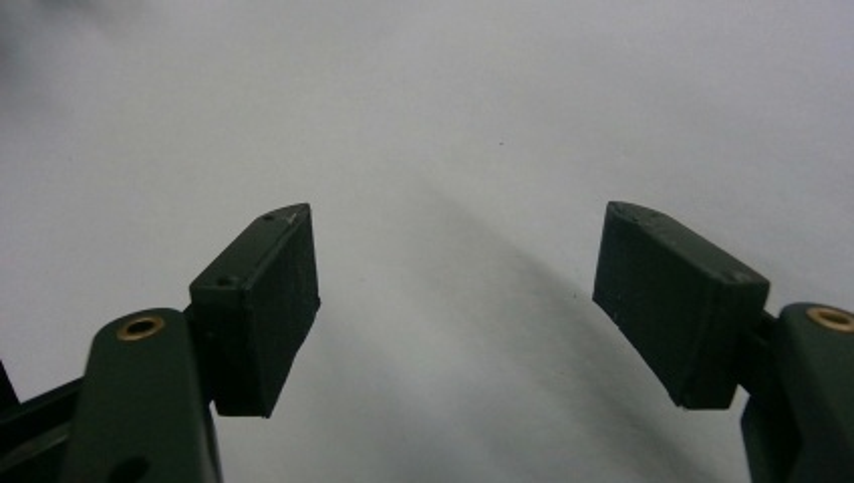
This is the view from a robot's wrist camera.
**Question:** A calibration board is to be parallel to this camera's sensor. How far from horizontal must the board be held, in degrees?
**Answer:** 27 degrees

